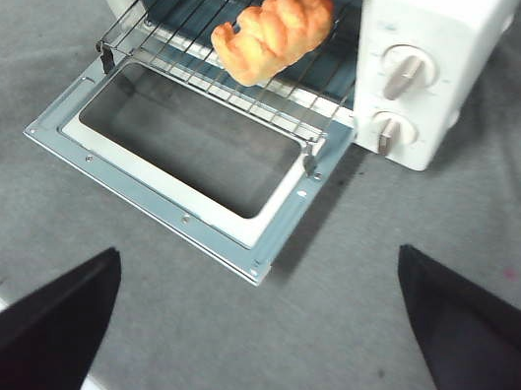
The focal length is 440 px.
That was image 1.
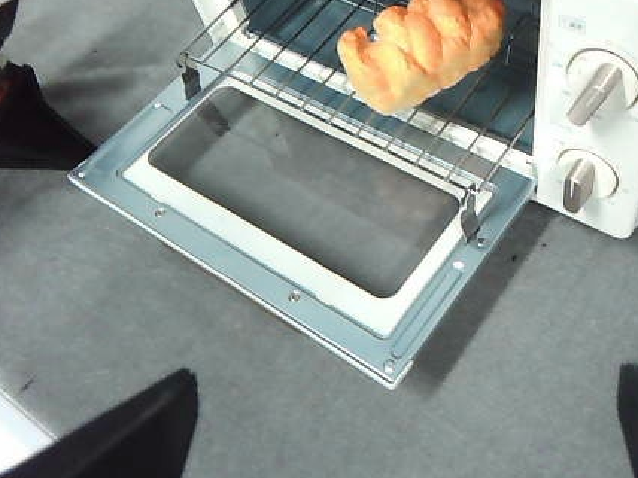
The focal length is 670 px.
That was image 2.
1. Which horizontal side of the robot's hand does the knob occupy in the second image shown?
right
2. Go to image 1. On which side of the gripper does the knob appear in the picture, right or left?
right
